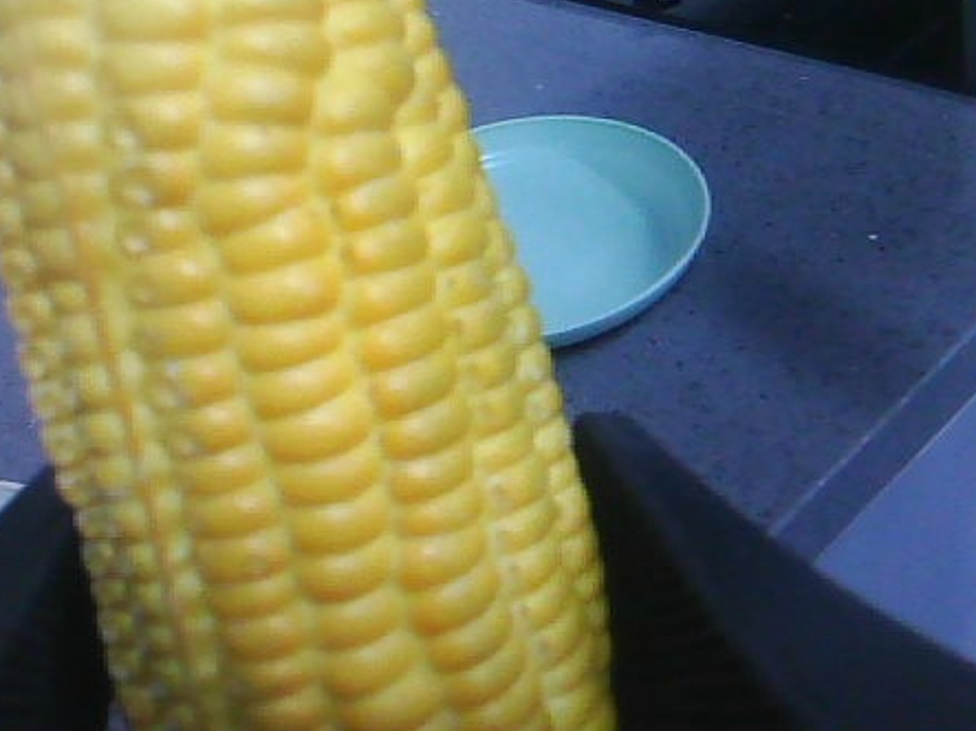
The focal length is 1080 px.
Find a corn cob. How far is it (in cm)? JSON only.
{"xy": [287, 359], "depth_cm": 8.2}
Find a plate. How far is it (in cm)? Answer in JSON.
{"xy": [604, 205], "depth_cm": 61.2}
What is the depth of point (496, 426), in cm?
9.1
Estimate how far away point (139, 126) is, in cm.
8.1
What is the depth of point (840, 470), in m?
0.458
